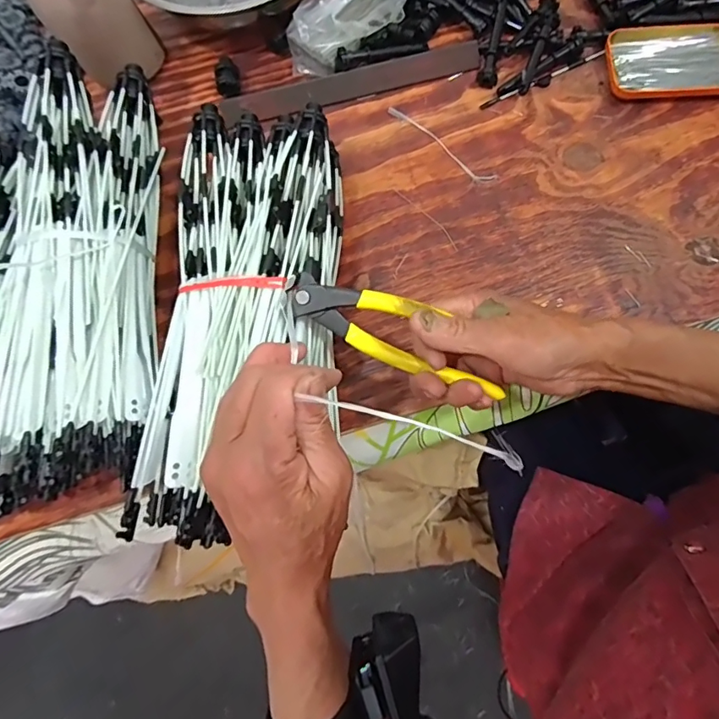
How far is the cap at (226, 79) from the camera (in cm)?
49.7
